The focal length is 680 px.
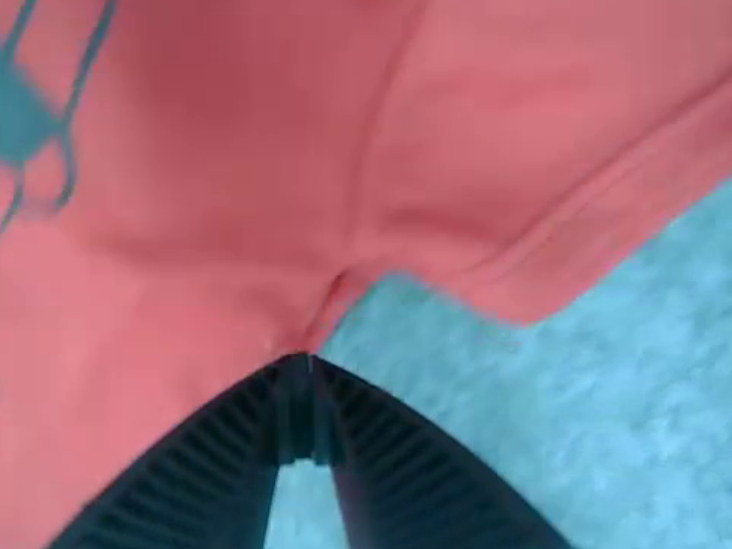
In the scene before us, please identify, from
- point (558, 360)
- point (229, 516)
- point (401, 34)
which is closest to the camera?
point (229, 516)

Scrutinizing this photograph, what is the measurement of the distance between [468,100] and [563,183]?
0.034 m

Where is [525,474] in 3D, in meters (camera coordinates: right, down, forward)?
(0.047, 0.059, 0.205)

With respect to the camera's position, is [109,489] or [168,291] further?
[168,291]

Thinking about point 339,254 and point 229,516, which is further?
point 339,254

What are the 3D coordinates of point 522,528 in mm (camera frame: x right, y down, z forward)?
(20, 32, 87)

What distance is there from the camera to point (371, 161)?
17.7 centimetres

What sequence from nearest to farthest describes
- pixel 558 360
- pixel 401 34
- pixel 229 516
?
pixel 229 516
pixel 401 34
pixel 558 360

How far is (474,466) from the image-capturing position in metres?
0.098

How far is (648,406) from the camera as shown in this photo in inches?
7.77

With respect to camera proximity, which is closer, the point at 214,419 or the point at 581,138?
the point at 214,419

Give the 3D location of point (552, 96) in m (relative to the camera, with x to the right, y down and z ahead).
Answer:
(0.048, -0.046, 0.175)

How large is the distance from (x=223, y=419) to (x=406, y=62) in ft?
0.342

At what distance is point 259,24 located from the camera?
16.5 cm

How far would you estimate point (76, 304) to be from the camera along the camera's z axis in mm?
191

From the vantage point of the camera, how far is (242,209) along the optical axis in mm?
179

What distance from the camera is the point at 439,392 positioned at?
199 millimetres

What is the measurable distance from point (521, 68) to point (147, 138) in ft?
0.321

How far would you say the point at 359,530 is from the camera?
0.097 meters

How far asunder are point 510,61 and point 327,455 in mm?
110

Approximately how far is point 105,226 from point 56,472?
0.260ft

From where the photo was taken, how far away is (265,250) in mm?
181

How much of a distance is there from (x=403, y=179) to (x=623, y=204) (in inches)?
2.31
